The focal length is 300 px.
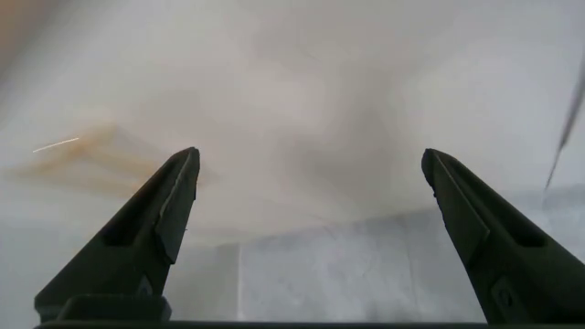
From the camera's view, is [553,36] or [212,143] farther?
[212,143]

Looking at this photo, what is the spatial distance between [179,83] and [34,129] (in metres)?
0.143

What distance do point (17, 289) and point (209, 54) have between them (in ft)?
2.199

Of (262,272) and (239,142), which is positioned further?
(262,272)

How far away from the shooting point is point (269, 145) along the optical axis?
272 millimetres

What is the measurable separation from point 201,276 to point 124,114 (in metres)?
0.738

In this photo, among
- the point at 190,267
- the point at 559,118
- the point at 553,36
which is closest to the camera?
the point at 553,36

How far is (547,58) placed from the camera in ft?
0.589

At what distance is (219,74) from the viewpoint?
7.30 inches

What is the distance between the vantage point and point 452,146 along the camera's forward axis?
279 mm

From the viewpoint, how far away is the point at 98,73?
0.182 metres

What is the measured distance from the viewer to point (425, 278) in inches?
27.51

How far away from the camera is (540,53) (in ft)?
0.576

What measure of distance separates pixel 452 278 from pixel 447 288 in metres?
0.025

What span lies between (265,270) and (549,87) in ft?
3.002

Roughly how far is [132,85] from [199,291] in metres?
0.787

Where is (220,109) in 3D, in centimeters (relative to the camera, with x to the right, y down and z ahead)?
(-5.2, -4.1, 21.9)

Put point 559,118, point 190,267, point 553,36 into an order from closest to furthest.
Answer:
point 553,36
point 559,118
point 190,267

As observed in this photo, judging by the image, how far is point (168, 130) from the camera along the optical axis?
0.800 ft

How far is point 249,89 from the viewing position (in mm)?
199

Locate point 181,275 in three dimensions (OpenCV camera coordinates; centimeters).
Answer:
(-30.0, 30.2, 80.6)

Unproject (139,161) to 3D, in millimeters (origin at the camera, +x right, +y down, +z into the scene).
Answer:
(-151, -3, 294)
